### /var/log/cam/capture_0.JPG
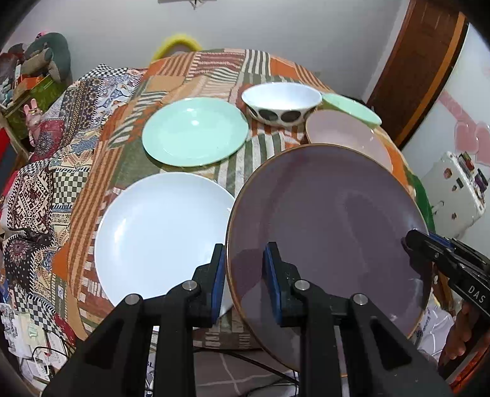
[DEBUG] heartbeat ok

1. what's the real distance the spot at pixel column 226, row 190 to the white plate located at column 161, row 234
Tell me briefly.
Around 4.0 in, point to point.
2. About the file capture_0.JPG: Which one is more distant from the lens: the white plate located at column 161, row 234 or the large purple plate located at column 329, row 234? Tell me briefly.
I think the white plate.
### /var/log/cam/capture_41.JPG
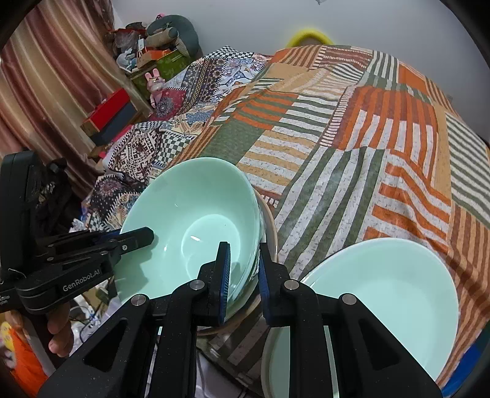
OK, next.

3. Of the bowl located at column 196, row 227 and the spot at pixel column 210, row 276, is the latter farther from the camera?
no
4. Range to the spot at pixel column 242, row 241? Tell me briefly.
Roughly 5.9 in.
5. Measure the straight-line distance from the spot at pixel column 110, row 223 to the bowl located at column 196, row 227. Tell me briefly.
Straight line: 18.0 in.
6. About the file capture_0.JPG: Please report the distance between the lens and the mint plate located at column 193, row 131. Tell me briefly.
Roughly 12.5 in.
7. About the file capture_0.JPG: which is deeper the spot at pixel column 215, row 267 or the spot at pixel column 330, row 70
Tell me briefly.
The spot at pixel column 330, row 70 lies farther out.
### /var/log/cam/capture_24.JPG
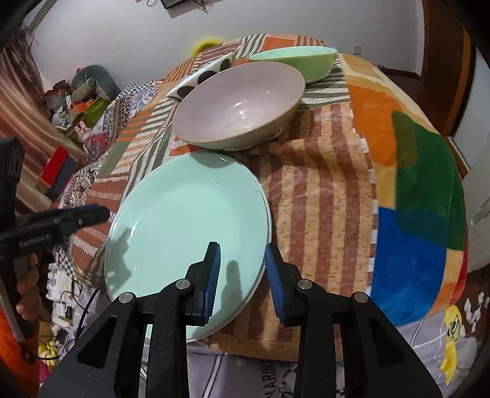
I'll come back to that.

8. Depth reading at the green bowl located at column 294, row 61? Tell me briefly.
The camera is 7.2 in from the green bowl located at column 294, row 61.
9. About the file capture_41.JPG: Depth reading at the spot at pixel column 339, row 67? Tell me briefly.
That's 15.0 in.
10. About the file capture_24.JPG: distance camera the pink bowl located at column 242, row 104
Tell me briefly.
Maybe 9.2 in.
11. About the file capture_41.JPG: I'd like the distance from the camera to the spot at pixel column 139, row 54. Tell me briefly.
Roughly 40.4 in from the viewpoint.
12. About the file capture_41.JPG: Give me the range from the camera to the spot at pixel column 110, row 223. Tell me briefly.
I'd say 18.4 in.
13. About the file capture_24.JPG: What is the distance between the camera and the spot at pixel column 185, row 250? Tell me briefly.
Its depth is about 6.5 in.
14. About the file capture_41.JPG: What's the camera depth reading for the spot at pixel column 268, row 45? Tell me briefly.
The spot at pixel column 268, row 45 sits about 43.4 in away.
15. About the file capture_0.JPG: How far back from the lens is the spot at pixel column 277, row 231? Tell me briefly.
It's 5.1 in away.
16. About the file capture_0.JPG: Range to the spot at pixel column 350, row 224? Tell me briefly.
It's roughly 5.7 in from the lens.
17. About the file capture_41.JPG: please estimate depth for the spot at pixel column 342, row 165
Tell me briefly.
7.9 in from the camera.
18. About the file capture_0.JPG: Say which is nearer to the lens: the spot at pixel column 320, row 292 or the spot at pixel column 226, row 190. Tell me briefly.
It looks like the spot at pixel column 320, row 292 is nearer.
